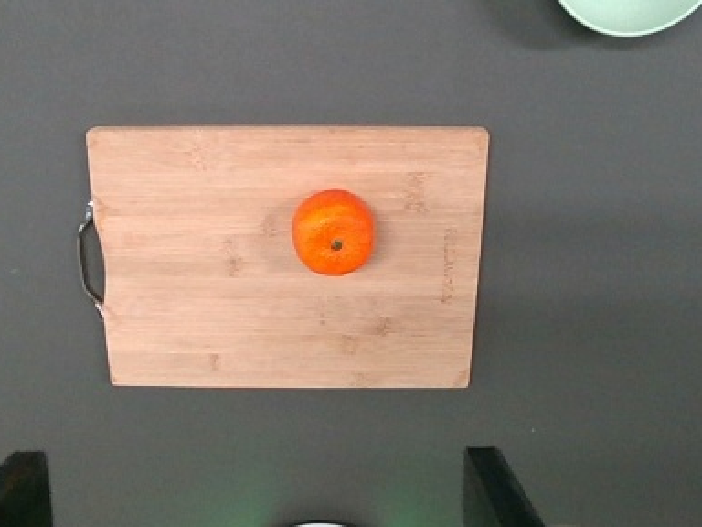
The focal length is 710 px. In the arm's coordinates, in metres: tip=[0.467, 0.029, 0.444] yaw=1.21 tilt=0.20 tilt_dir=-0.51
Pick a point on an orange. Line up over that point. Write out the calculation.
Orange: pixel (331, 220)
Spot straight below the gripper: (305, 153)
Offset right in the image ≈ 0.020 m
Offset up in the image ≈ -0.041 m
Image right, in the arm's axes = (cos(yaw), sin(yaw)) = (cos(1.21), sin(1.21)) = (0.353, 0.936)
Image up, in the arm's axes = (-sin(yaw), cos(yaw)) = (-0.936, 0.353)
Move = offset right × image right + offset up × image up = 0.020 × (0.353, 0.936) + (-0.041) × (-0.936, 0.353) = (0.045, 0.004) m
Target = tip + move = (0.467, 0.029) + (0.045, 0.004) = (0.512, 0.033) m
Length of the move = √(0.045² + 0.004²) = 0.045 m
Lined up before moving (within 0.02 m)? 0.045 ≥ 0.02, so no
